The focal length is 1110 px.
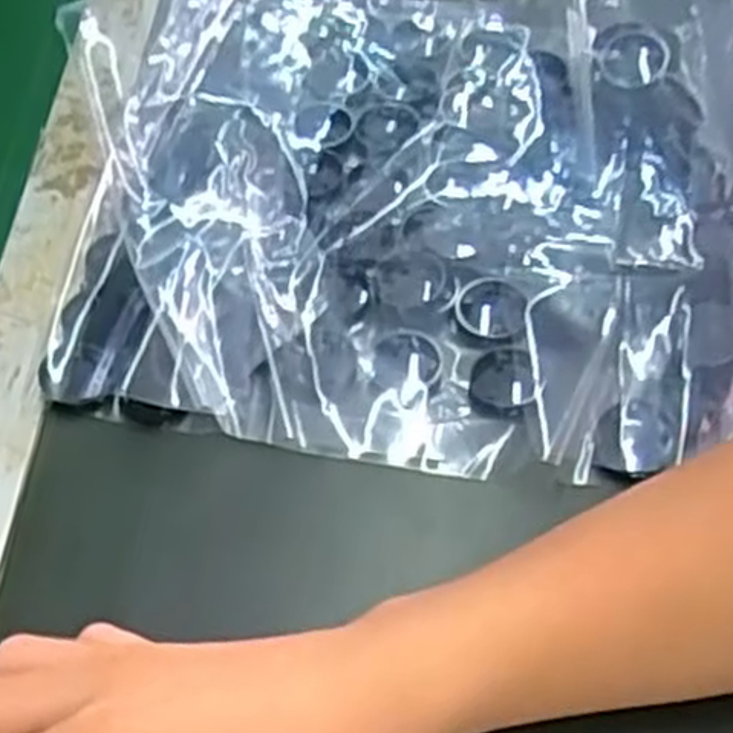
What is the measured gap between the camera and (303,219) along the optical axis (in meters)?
0.50

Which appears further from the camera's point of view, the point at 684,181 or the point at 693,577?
the point at 684,181

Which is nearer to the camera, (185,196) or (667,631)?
(667,631)

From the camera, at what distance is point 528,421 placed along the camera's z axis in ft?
1.42

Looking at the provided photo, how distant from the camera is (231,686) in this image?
0.31 m

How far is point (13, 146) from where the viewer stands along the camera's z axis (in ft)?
6.32

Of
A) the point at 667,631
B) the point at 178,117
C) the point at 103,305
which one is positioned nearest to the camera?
the point at 667,631

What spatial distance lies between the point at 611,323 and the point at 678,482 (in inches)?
3.66

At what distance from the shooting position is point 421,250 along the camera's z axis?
0.48 meters

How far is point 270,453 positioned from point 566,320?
0.420 feet

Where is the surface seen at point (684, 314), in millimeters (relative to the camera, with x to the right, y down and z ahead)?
(121, -19, 437)

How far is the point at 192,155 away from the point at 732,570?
301 mm

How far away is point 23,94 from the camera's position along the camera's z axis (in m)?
1.88

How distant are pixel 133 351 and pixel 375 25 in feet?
0.71

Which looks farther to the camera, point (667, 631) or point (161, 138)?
point (161, 138)

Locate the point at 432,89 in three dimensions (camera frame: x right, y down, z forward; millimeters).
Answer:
(31, -131, 550)

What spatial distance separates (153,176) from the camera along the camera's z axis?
500mm

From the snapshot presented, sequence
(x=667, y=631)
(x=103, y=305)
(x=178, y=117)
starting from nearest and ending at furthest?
(x=667, y=631), (x=103, y=305), (x=178, y=117)

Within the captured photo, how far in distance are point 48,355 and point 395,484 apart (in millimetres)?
155

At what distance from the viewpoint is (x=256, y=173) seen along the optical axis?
513mm

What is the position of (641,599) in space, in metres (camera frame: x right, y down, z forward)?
(0.081, 0.069, 0.329)

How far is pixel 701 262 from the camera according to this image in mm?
449
